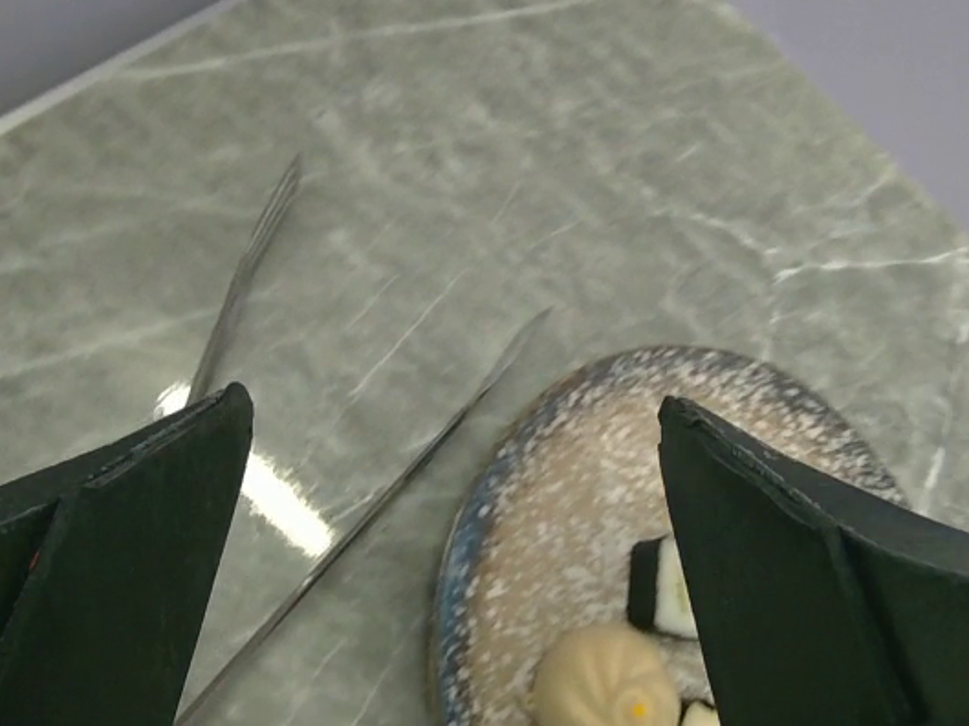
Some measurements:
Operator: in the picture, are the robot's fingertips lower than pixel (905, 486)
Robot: No.
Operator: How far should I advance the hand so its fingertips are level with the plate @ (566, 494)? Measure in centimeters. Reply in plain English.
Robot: The forward distance from the fingertips along the approach axis to the plate @ (566, 494) is 6.9 centimeters.
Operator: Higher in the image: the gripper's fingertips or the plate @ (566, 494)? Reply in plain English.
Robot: In the image, the gripper's fingertips appear higher than the plate @ (566, 494).
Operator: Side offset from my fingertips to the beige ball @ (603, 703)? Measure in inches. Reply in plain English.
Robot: Laterally, the beige ball @ (603, 703) lies away from the gripper tips by 2.1 inches right.
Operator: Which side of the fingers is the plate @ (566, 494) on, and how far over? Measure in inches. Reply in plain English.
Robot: Taken left-right from the claw, the plate @ (566, 494) is located 1.8 inches right.
